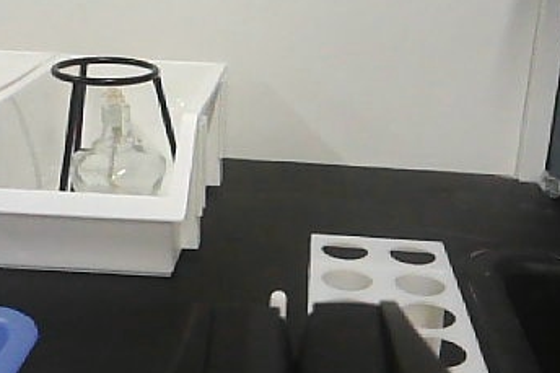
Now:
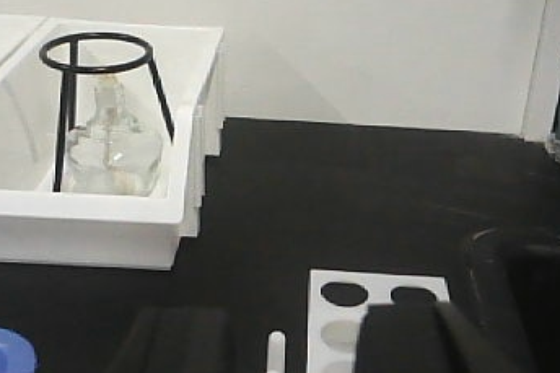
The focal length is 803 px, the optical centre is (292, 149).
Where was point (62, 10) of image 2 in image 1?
[71, 48]
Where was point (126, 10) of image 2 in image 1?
[131, 49]
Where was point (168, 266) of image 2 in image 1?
[169, 273]
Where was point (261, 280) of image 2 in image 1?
[261, 287]
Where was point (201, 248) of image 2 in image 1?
[200, 261]
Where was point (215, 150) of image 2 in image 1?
[216, 179]
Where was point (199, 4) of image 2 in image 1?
[203, 46]
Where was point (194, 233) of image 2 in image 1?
[195, 245]
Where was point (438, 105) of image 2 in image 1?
[433, 147]
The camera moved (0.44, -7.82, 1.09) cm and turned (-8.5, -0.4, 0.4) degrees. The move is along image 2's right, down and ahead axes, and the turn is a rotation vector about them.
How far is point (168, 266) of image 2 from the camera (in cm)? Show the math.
In image 1: (169, 273)
Lens distortion: small
Corrected for the turn = (169, 273) rotated by (8.5, 0.4, -0.4) degrees = (177, 154)
Parallax in y = 154 - 266 = -112 px
Pixels from centre = 154 - 149 = 5 px
Depth = (focal length * move down - pixels from centre * move ahead) / parallax = (803 * (-7.82) - 5 * 1.09) / (-112) = (-6279.46 - 5.45) / (-112) = -6284.91 / (-112) = 56.1 cm
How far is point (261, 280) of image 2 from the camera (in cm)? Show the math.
In image 1: (261, 287)
Lens distortion: small
Corrected for the turn = (261, 287) rotated by (8.5, 0.4, -0.4) degrees = (268, 167)
Parallax in y = 167 - 280 = -113 px
Pixels from centre = 167 - 149 = 18 px
Depth = (focal length * move down - pixels from centre * move ahead) / parallax = (803 * (-7.82) - 18 * 1.09) / (-113) = (-6279.46 - 19.62) / (-113) = -6299.08 / (-113) = 55.7 cm
